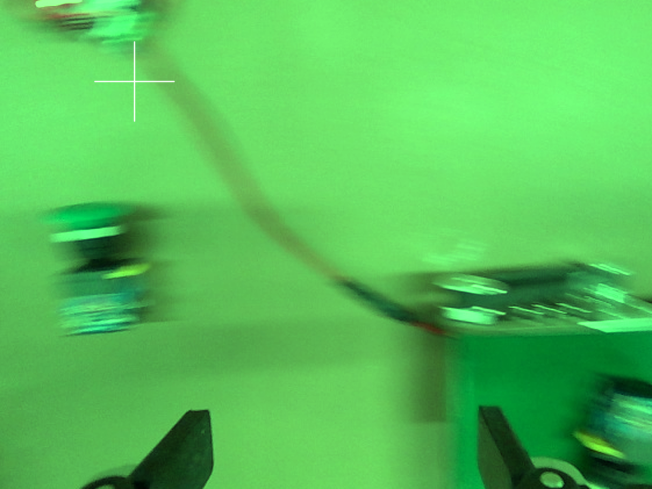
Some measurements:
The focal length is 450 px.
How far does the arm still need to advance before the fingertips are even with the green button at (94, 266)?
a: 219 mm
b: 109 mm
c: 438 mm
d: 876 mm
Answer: b
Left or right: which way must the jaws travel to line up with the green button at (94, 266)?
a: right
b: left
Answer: b
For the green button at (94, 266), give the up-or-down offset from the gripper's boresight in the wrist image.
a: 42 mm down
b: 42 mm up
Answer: b
